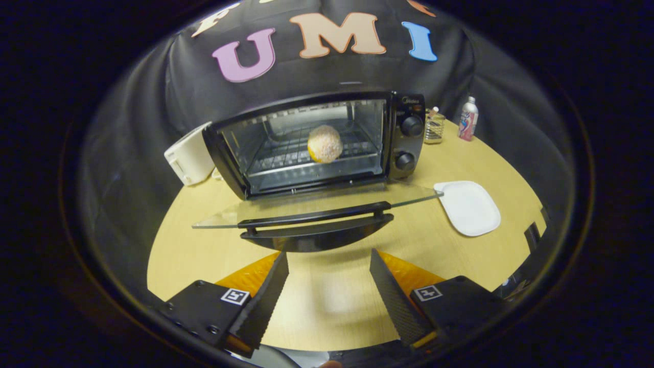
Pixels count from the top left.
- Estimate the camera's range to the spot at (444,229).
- 23.2 centimeters
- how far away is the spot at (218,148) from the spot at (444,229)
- 39.9 centimeters
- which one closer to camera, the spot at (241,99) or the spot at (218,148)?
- The spot at (218,148)
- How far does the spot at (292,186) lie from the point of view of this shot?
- 30.1 centimeters
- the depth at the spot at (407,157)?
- 26.4 centimeters
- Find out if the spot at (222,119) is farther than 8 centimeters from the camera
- Yes
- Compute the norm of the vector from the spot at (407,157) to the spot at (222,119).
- 30.8 centimeters
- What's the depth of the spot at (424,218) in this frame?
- 25.7 centimeters
